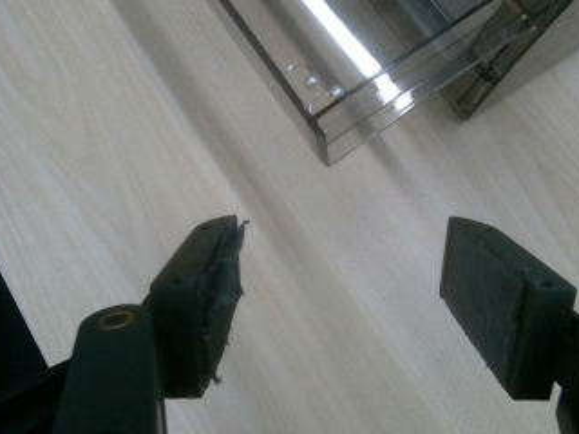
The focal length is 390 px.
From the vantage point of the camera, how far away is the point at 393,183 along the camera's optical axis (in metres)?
0.193

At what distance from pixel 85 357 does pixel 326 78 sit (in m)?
0.180

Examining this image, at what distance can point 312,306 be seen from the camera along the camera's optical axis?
0.183 m

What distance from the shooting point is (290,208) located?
7.58 inches

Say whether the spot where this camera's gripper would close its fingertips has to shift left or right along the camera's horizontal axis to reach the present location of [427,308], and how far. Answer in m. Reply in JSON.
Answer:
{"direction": "right", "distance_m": 0.051}

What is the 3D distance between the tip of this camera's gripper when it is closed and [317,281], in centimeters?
7.7

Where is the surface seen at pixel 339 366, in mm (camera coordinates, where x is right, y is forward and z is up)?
(23, 178, -68)

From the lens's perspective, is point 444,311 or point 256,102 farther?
point 256,102

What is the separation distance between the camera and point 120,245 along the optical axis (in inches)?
7.60

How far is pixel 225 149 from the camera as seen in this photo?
0.657 feet

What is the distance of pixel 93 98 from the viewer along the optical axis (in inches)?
8.23

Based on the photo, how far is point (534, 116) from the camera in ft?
0.644

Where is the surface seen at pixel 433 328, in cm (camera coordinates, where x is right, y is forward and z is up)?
(6.7, 17.9, -5.1)

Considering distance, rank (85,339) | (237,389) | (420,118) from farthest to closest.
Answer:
(420,118), (237,389), (85,339)

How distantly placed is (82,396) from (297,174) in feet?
0.503

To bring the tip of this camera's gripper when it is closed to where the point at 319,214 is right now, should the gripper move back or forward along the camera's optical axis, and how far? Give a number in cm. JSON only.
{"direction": "forward", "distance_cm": 8.0}

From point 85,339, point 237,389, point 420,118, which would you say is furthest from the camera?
point 420,118

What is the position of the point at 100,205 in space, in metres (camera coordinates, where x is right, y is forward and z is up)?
(-0.093, 0.198, 0.006)

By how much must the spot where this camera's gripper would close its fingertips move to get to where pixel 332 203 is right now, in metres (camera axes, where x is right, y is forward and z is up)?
(0.008, 0.080, 0.013)

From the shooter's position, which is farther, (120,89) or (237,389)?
(120,89)

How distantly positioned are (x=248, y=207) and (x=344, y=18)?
0.116 meters

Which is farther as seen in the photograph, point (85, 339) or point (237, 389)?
point (237, 389)

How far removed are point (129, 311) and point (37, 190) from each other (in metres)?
0.166

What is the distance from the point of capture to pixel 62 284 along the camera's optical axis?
0.191 meters

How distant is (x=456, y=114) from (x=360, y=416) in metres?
0.154

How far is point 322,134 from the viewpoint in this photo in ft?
0.342

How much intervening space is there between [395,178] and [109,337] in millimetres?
158
